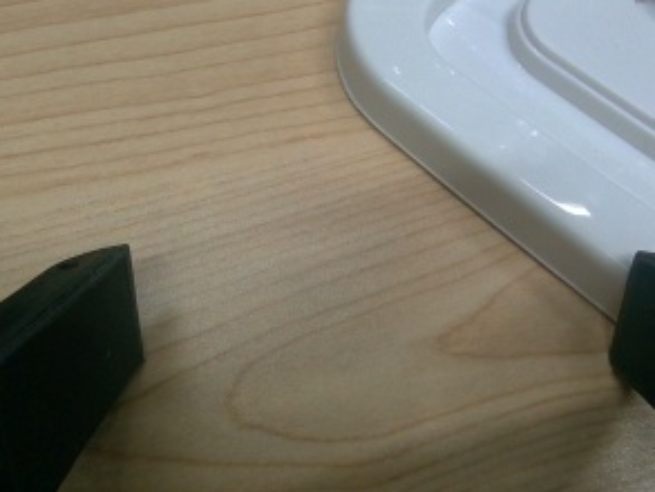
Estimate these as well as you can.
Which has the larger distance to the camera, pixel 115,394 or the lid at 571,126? the lid at 571,126
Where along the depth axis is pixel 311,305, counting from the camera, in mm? roughly 100 mm
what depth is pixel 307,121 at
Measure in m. roughly 0.120 m
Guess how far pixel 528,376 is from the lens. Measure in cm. roughly 9.4 cm
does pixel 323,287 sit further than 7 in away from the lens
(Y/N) N
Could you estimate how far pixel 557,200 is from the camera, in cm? roughly 9.9 cm
